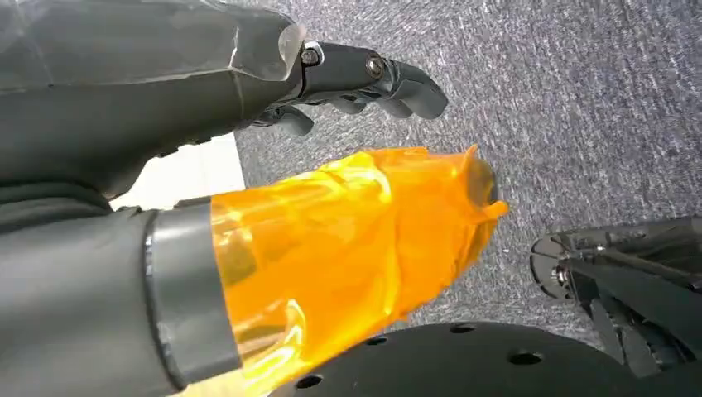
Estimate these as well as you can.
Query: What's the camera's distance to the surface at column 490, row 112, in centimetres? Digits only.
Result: 56.6
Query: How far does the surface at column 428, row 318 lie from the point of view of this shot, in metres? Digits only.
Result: 0.697
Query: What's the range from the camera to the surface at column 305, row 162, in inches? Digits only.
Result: 35.1
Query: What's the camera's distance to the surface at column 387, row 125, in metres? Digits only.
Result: 0.707
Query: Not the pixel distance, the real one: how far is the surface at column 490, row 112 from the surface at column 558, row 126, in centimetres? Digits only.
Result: 10.4
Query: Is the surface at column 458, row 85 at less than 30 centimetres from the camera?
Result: no
